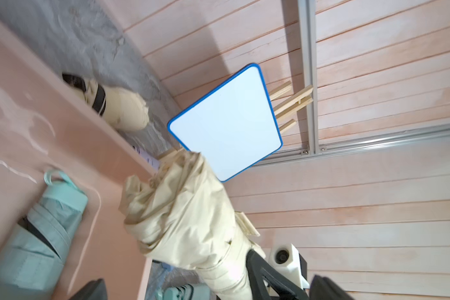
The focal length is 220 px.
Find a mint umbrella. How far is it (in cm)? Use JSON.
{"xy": [37, 243], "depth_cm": 23.8}
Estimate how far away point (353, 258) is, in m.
0.654
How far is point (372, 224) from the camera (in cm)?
67.0
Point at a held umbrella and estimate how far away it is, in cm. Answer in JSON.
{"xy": [188, 220], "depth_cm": 15.6}
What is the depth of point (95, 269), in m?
0.260
